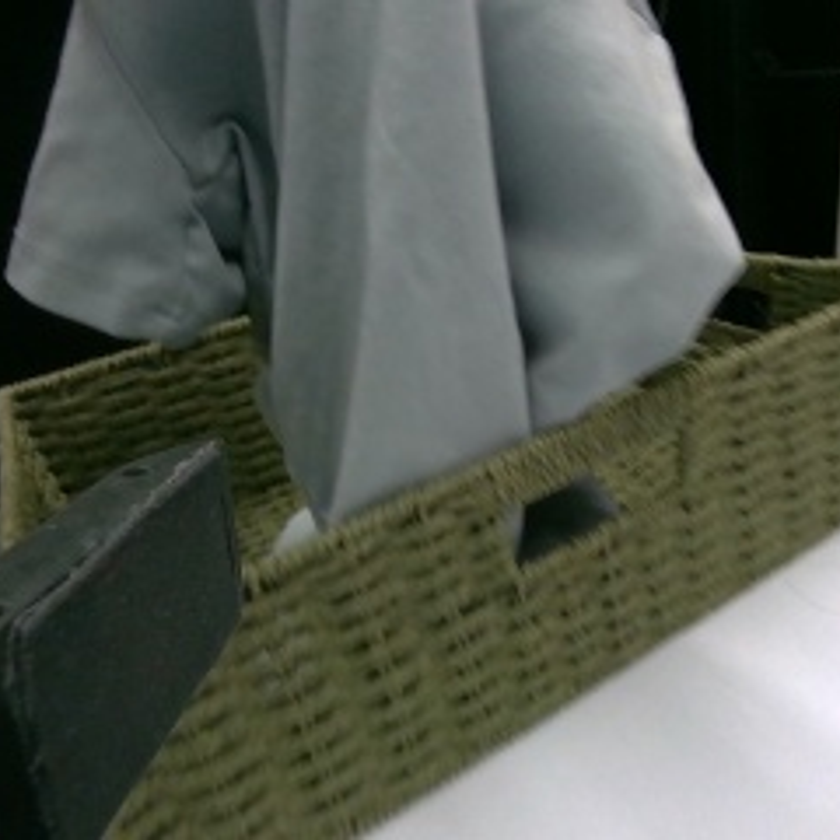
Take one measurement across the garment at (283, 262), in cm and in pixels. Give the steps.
Real size ~ 22.2 cm
Endpoints: (12, 262), (740, 262)
Size in the image = 740 - 12 = 728 px
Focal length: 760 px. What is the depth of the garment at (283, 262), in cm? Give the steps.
Depth = focal length * real size / size in the image = 760 * 22.2 / 728 = 23.2 cm
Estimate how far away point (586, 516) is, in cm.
29.3
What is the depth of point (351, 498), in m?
0.242
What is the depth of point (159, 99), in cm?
22.1
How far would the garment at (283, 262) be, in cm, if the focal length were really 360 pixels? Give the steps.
Depth = focal length * real size / size in the image = 360 * 22.2 / 728 = 11.0 cm
